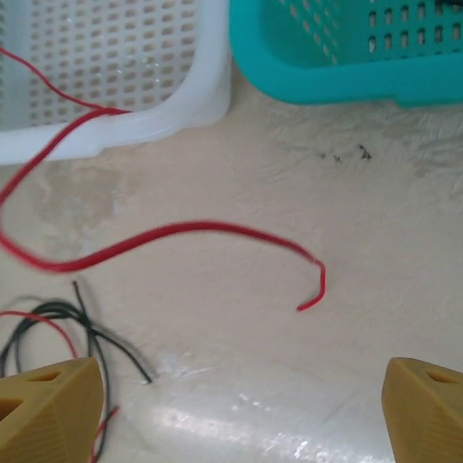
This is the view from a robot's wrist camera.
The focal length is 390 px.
<question>whats the distance gripper tips -> the teal basket located at 308,52
Measure in cm.</question>
<answer>Around 15.7 cm</answer>
<question>whats the distance gripper tips -> the white basket located at 153,58
Measure in cm.</question>
<answer>Around 25.6 cm</answer>
